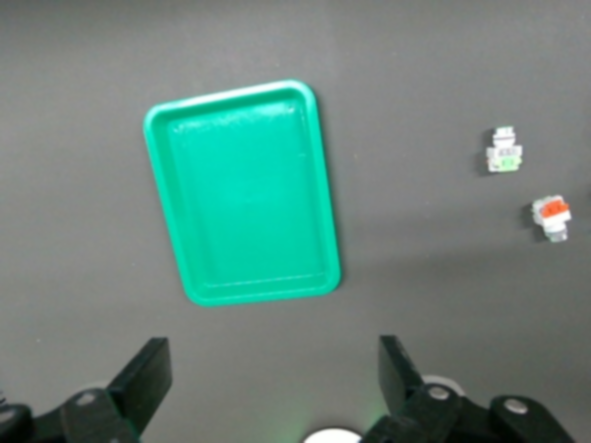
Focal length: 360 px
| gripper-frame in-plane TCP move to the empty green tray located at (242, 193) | 0.08 metres to the left, 0.08 metres up. |
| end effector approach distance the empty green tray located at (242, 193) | 0.43 metres. |
